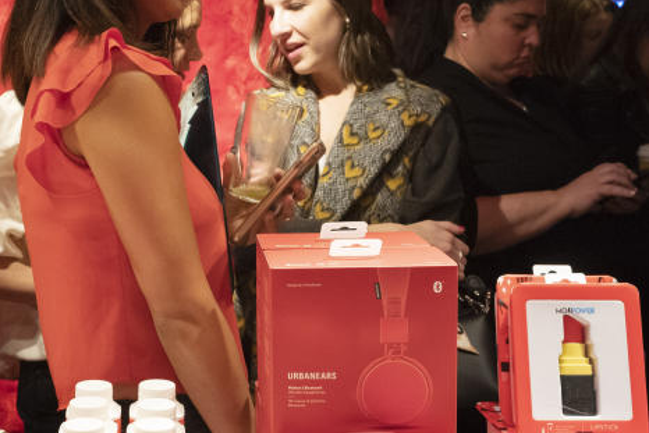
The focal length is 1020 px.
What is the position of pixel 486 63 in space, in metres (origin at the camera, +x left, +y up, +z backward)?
(-0.39, 0.37, -2.45)

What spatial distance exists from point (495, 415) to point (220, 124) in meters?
1.04

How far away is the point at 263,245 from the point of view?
4.95ft

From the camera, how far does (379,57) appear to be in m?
2.31

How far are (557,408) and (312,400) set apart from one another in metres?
0.40

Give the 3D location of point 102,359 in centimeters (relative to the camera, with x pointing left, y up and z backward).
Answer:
(40, -26, -183)

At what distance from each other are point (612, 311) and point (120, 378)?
87 centimetres

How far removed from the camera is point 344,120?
227 cm

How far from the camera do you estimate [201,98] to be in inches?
89.3

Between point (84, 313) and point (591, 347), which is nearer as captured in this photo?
point (591, 347)

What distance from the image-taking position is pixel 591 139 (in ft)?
8.42

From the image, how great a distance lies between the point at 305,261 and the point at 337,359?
14 cm

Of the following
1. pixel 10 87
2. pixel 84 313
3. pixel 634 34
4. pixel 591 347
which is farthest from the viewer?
pixel 634 34

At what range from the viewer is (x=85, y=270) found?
180 centimetres

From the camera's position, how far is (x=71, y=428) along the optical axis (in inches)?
51.0

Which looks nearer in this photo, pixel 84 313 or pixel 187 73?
pixel 84 313

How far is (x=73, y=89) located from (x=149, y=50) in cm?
38

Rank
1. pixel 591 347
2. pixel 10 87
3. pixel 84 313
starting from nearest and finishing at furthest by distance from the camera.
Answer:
pixel 591 347 → pixel 84 313 → pixel 10 87

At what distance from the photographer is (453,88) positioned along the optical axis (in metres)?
2.40

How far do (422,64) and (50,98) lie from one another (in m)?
0.98

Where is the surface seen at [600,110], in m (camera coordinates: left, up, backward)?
(-0.71, 0.27, -2.58)

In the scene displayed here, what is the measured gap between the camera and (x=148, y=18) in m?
2.02

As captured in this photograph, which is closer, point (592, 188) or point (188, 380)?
point (188, 380)
